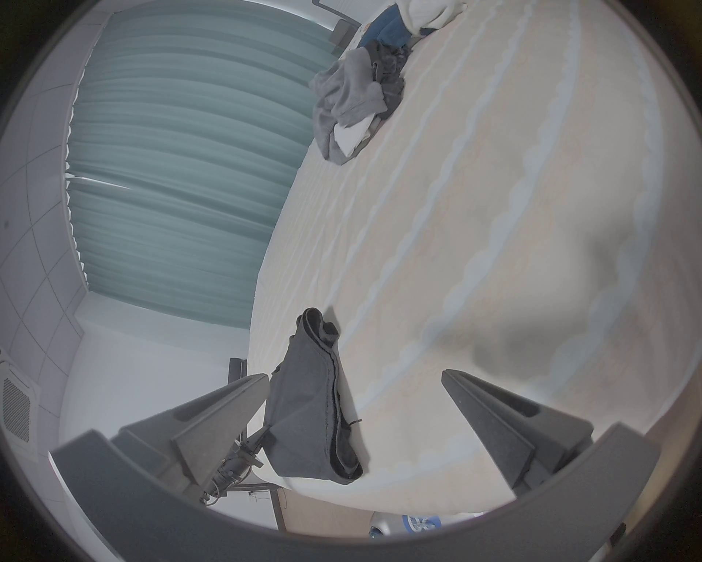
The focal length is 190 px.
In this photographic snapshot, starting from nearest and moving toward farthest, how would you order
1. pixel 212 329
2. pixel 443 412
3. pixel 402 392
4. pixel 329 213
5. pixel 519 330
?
pixel 519 330 → pixel 443 412 → pixel 402 392 → pixel 329 213 → pixel 212 329

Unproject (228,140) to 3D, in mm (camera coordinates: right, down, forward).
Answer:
(-898, -1034, 1031)

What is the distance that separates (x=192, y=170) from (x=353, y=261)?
5.618 feet

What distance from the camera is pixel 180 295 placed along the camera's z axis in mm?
1755

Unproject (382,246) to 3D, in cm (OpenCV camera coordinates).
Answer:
(3.3, -3.7, 19.7)

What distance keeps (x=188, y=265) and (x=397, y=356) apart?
88.34 inches

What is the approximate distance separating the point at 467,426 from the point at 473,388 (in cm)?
5.1

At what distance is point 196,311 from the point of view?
1.970 meters

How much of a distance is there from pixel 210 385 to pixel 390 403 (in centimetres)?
291.0

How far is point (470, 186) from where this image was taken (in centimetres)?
11.9

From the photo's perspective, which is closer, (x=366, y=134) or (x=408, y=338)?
(x=408, y=338)

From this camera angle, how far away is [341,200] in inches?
12.71

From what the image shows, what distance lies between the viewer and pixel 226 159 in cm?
111.9

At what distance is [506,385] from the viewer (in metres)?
0.075

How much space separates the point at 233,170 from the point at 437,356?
1.714 m

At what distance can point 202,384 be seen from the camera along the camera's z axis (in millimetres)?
1897

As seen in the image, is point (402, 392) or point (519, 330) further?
point (402, 392)

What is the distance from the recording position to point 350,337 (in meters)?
0.208

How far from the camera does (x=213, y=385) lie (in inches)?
77.61

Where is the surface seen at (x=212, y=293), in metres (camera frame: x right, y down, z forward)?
(-1.597, 0.131, 1.896)

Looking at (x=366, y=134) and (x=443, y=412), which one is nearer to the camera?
(x=443, y=412)

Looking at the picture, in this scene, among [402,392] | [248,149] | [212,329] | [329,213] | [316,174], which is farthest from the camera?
[212,329]

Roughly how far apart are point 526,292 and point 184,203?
6.549 ft
